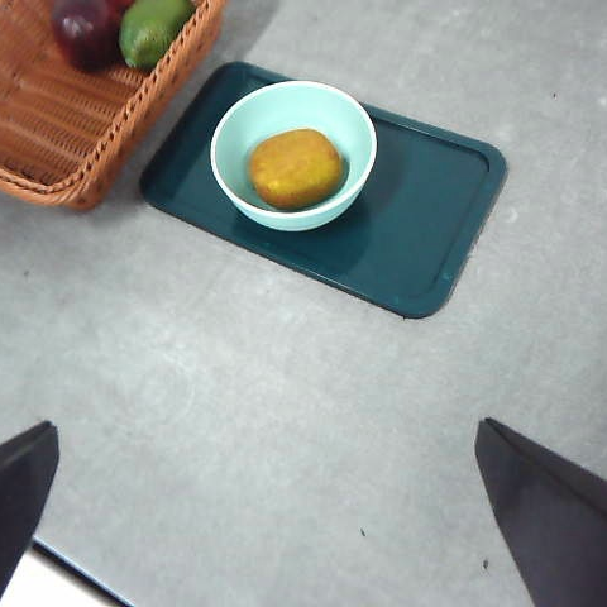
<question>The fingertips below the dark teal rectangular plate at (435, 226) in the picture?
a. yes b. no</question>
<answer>a.</answer>
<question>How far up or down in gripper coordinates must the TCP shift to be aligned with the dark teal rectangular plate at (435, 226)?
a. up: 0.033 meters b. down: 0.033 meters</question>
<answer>b.</answer>
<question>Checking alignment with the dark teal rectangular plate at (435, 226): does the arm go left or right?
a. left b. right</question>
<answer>b.</answer>
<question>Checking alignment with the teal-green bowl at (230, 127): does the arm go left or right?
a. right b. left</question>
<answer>b.</answer>
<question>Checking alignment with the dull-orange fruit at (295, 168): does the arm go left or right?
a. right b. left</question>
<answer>a.</answer>
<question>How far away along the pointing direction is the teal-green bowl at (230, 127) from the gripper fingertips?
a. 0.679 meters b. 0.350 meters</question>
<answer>b.</answer>
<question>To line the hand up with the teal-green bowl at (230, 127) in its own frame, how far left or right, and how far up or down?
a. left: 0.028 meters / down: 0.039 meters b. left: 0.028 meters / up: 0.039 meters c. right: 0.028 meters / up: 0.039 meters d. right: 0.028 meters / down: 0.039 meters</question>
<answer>b.</answer>
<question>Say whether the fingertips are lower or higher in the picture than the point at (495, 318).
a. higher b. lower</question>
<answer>b.</answer>
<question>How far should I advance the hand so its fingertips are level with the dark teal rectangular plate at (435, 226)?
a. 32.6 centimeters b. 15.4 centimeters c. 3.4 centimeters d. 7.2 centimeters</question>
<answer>a.</answer>
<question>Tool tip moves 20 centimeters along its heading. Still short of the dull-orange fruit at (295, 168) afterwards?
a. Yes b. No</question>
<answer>a.</answer>
